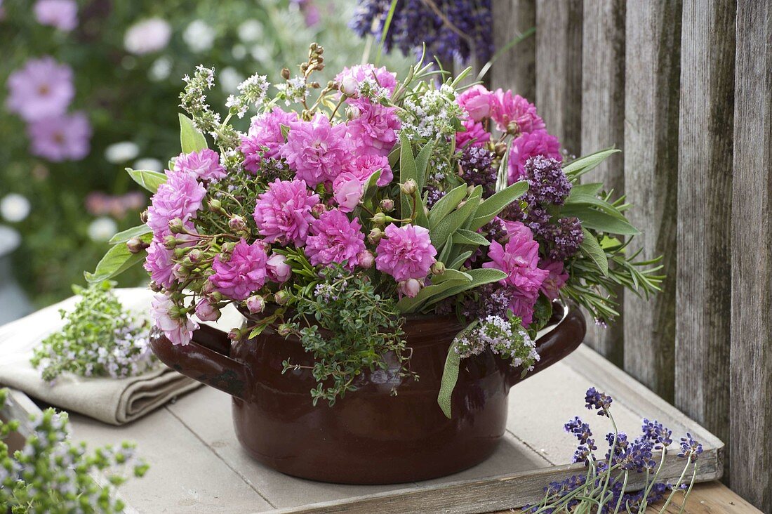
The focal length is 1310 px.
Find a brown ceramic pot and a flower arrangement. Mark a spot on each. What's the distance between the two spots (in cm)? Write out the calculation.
Brown ceramic pot: pixel (367, 409), depth ≈ 89.6 cm
Flower arrangement: pixel (377, 221), depth ≈ 84.9 cm
Difference across the image ≈ 12.8 cm
Depth difference = 89.6 − 84.9 = 4.7 cm
Straight-line distance = √(difference across the image² + depth difference²) = √(12.8² + 4.7²) = 13.6 cm
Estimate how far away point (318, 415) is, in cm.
90.6
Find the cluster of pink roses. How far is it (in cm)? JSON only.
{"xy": [508, 123], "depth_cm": 98.5}
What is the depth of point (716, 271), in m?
0.99
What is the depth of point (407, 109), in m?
0.91
